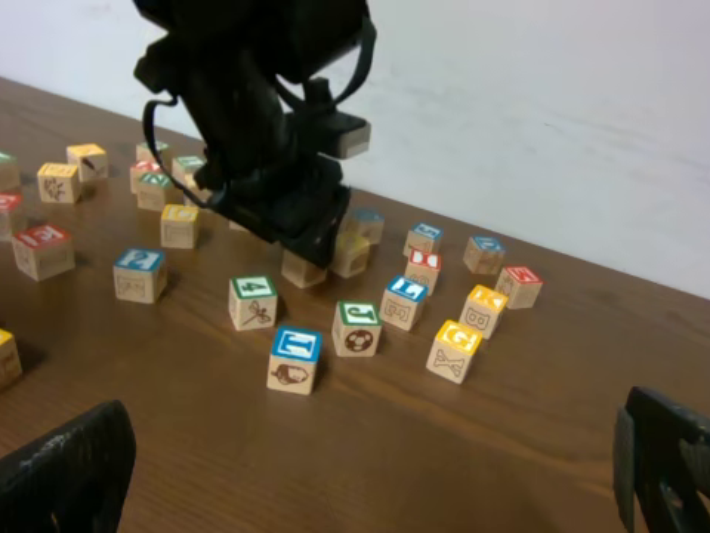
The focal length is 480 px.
Query: Horizontally, is the gripper to the left or right of the blue-edged cube at <295, 350> in the frame?
[A] left [B] right
Result: B
Query: In the direction the gripper is pointing, would moving 9 cm take the fingertips beyond the blue-edged cube at <295, 350>?
[A] No [B] Yes
Result: A
